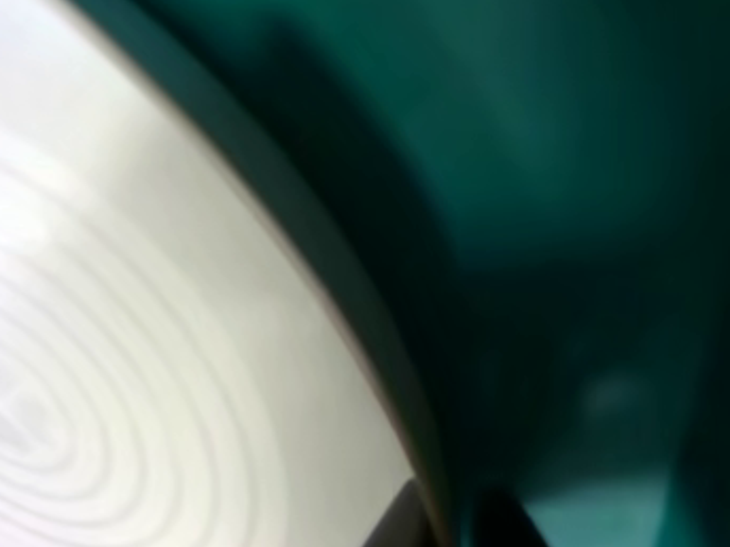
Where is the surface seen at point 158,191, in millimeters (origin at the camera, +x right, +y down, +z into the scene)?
(-28, -11, 100)

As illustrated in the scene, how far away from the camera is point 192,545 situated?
0.446ft

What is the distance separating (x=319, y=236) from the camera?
0.091 m

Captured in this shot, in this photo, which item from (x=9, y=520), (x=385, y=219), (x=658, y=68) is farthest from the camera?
(x=9, y=520)

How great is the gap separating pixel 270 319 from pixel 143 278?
0.069 feet

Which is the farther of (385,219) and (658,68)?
(385,219)

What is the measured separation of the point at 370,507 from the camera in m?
0.112

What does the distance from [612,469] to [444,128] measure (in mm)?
52

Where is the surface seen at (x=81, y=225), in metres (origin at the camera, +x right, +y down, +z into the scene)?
(-0.042, -0.007, 0.109)

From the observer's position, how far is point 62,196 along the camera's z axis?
0.353 feet

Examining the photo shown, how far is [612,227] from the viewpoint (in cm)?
7.6

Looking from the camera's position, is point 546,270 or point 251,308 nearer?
point 546,270

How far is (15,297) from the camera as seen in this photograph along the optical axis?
0.403 ft

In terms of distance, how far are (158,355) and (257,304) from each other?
0.023 metres

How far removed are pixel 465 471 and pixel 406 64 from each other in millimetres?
60

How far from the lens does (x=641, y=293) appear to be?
0.256 feet

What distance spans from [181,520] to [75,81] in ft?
0.263

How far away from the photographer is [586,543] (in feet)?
0.327

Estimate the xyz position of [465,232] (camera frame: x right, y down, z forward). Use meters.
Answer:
(0.012, -0.005, 0.084)

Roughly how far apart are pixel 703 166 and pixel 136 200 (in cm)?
7.5

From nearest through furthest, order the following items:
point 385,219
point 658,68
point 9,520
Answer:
point 658,68
point 385,219
point 9,520

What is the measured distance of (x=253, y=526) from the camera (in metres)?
0.126
